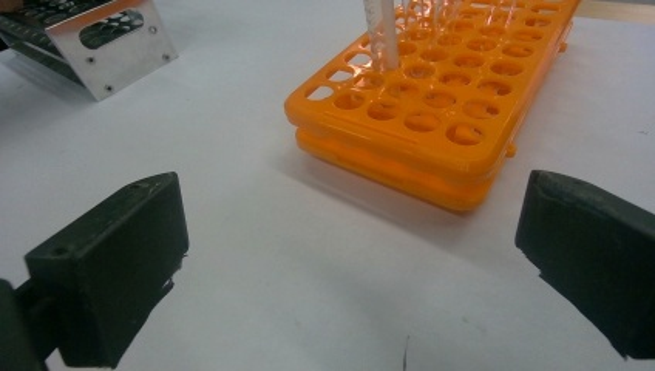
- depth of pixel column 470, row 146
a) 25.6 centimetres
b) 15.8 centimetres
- b
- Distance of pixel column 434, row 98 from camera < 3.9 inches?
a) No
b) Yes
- a
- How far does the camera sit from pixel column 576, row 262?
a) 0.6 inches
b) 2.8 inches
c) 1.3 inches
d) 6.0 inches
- b
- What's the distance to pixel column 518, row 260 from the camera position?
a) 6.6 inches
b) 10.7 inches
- a
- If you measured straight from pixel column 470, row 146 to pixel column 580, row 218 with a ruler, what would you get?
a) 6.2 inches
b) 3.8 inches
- b
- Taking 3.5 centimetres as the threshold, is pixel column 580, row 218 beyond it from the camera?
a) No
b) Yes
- b
